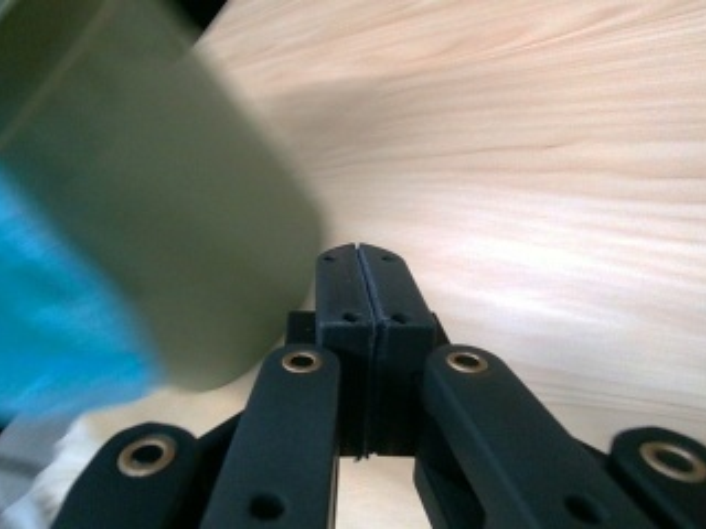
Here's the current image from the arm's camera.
(1) Could you tell me how far apart the bucket wall at (140, 188) and the point at (190, 54) really are? Roughly is fine.
Solution: approximately 7 cm
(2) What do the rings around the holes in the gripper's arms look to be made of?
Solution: Brass-coloured metal
(3) Identify whichever of the point at (404, 307) and the bucket wall at (140, 188) lies farther from the camera.
Solution: the bucket wall at (140, 188)
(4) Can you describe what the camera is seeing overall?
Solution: A black gripper with its two fingers closed together points over a pale, wood-grained surface. To its left is a blurry olive-green object that looks like a container, with something bright blue next to it. Light reflects off the surface on the right.
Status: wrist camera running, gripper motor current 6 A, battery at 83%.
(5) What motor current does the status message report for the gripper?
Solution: The gripper motor current is reported as 6 A.
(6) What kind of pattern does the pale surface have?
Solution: It has a light wood grain with fine, wavy streaks.
